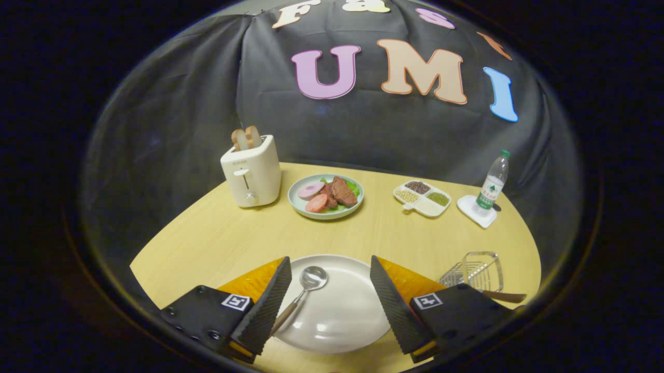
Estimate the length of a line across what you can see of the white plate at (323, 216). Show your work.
Real size ≈ 21.4 cm
Opposite edges: (288, 196), (363, 196)
Size in the image = 363 − 288 = 75 px
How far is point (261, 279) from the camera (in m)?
0.095
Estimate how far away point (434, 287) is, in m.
0.078
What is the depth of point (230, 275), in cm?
24.7
